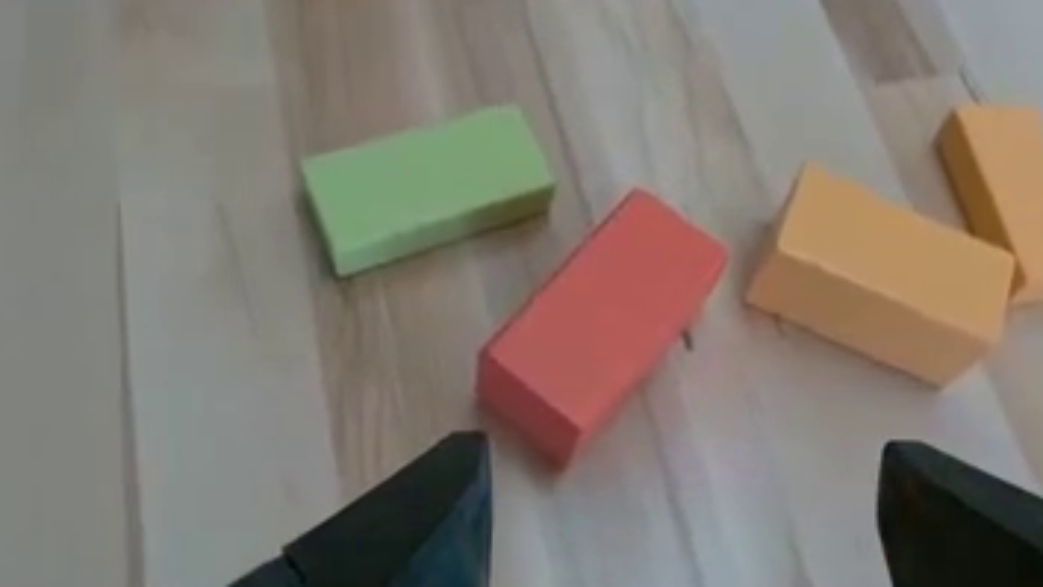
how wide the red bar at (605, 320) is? Around 1.2 in
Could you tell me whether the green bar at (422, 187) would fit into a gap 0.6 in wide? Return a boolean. False
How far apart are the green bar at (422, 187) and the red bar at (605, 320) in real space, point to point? Around 2.5 in
